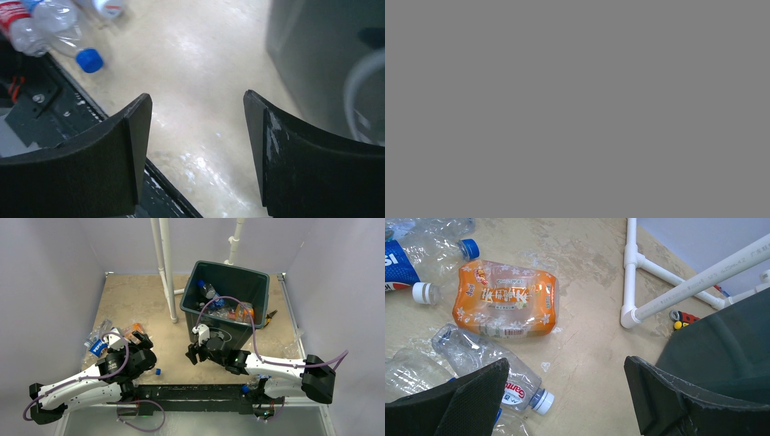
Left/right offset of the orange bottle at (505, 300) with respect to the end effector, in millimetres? 99 millimeters to the left, roughly.
